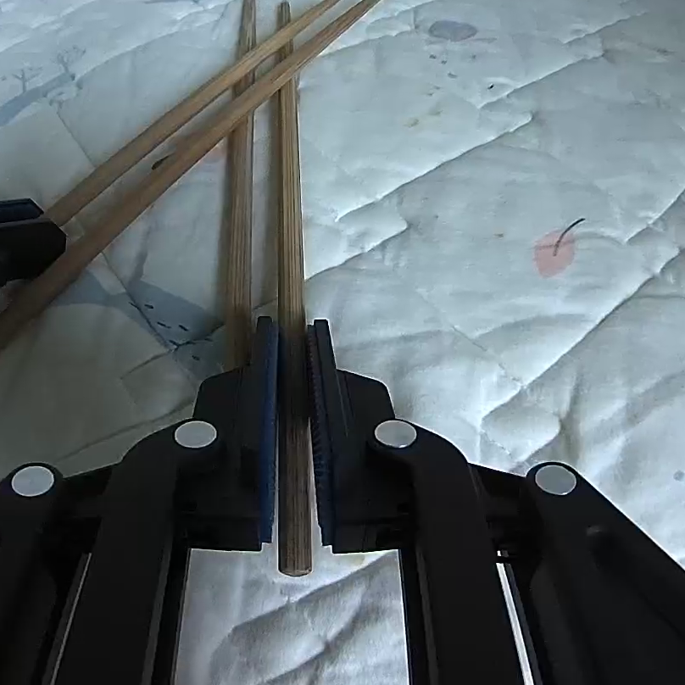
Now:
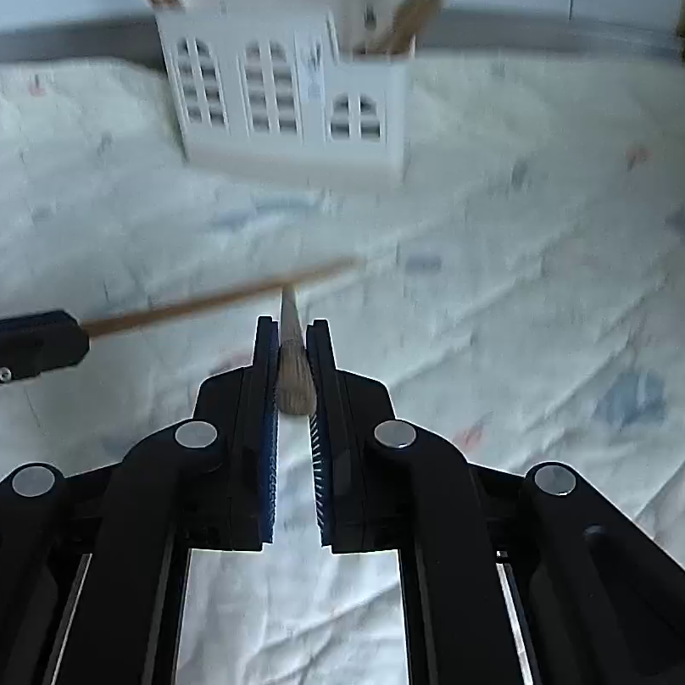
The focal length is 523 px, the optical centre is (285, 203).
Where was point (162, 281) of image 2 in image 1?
[97, 60]
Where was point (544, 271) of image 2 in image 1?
[608, 54]
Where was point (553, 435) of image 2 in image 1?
[666, 250]
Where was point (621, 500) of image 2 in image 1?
out of view
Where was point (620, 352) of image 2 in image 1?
out of view
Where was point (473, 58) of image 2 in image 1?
out of view
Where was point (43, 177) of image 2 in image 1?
out of view
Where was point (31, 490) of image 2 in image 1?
on the gripper
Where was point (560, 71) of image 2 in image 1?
out of view
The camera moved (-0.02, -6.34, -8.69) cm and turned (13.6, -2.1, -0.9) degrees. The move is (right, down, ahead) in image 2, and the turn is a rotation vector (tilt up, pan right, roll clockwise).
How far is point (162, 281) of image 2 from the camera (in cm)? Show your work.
Same point in image 1: (97, 60)
Lens distortion: too large to triangulate
Depth ≈ 33.2 cm
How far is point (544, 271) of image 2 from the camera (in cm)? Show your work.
Same point in image 1: (608, 54)
Lens distortion: too large to triangulate
Depth ≈ 30.4 cm
